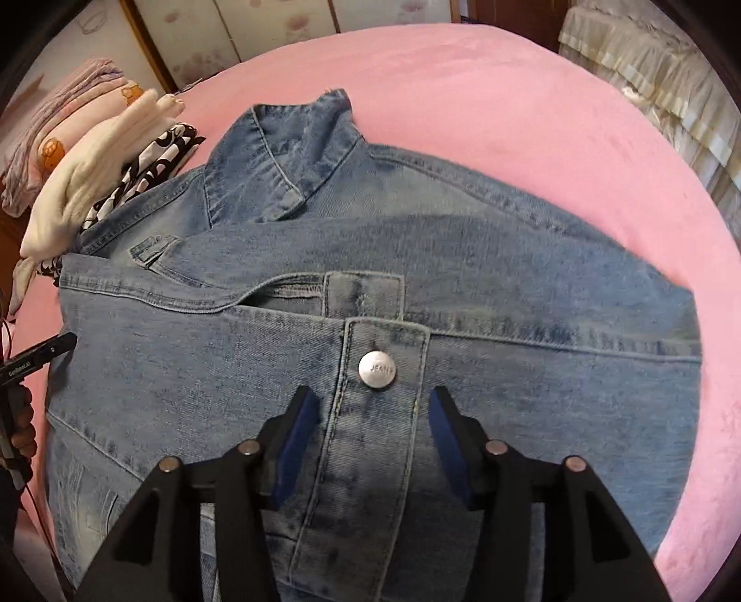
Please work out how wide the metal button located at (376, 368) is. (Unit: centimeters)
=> ~1.6 centimeters
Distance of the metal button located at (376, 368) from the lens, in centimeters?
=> ~12.0 centimeters
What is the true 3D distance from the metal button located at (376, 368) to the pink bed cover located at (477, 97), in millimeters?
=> ~314 millimeters
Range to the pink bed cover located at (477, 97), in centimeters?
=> ~22.9 centimeters
